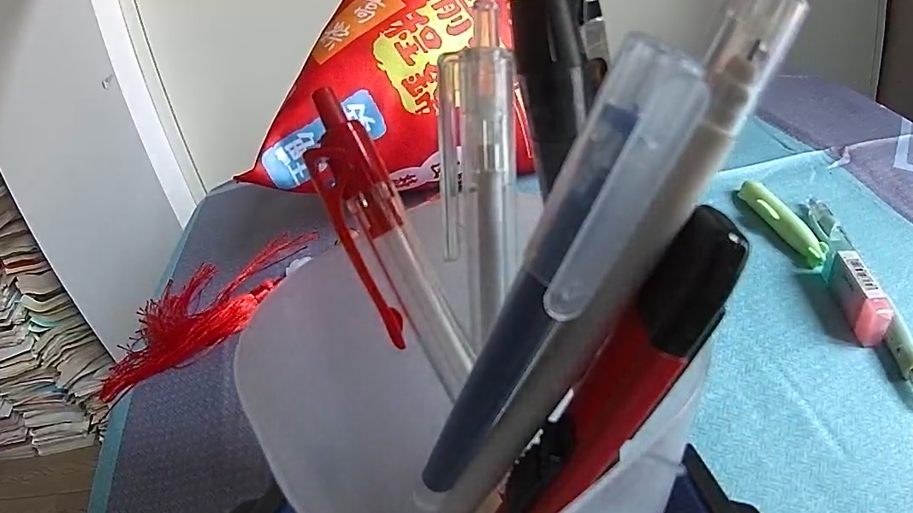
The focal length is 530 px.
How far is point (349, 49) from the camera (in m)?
0.211
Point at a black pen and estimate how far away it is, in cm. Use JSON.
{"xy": [548, 59], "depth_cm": 6.9}
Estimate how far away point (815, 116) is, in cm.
33.2
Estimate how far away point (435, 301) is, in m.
0.098
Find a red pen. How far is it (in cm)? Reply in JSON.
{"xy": [672, 317], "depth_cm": 6.3}
